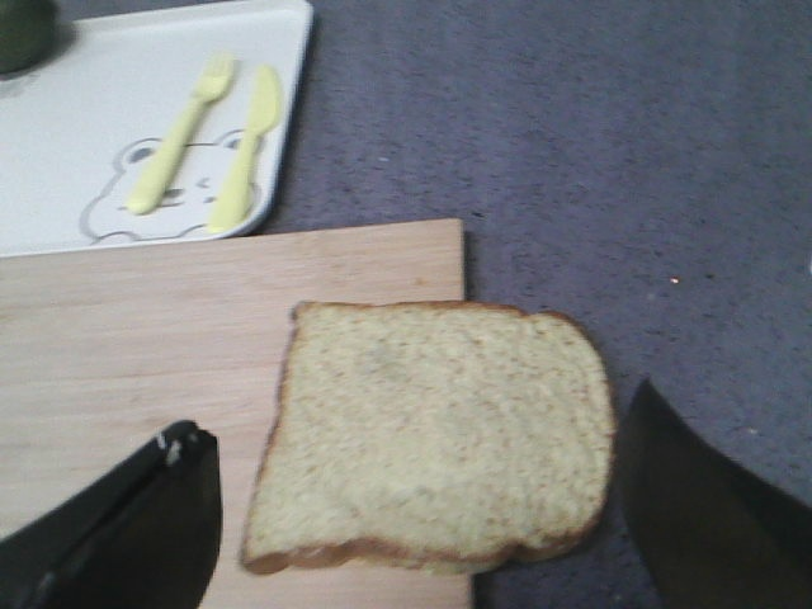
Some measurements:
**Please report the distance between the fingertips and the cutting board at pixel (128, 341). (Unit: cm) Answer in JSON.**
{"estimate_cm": 25.5}

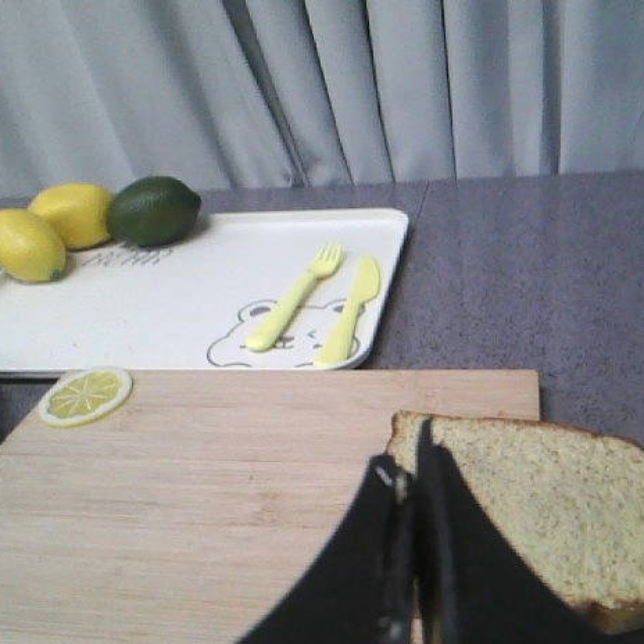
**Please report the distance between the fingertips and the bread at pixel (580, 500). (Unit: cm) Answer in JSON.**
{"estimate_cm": 23.0}

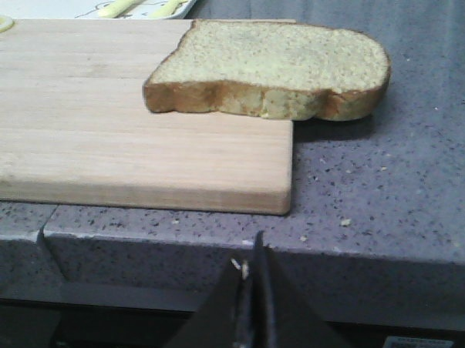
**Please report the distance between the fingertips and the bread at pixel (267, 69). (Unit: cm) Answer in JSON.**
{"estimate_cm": 15.0}

